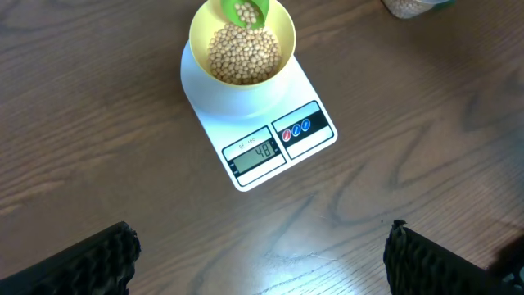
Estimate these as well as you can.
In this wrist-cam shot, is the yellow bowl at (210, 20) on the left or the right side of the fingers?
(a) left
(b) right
a
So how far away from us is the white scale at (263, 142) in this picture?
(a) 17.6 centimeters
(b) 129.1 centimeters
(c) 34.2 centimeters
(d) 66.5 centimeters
c
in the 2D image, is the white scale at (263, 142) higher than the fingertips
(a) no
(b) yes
b
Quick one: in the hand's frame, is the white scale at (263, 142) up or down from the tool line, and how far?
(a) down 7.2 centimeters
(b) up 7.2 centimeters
a
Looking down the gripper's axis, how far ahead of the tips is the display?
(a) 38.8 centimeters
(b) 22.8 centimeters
b
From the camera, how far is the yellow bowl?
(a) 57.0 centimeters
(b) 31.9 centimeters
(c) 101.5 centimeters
b
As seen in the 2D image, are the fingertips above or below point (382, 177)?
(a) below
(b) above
a
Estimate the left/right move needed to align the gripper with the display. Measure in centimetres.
left 1.8 centimeters
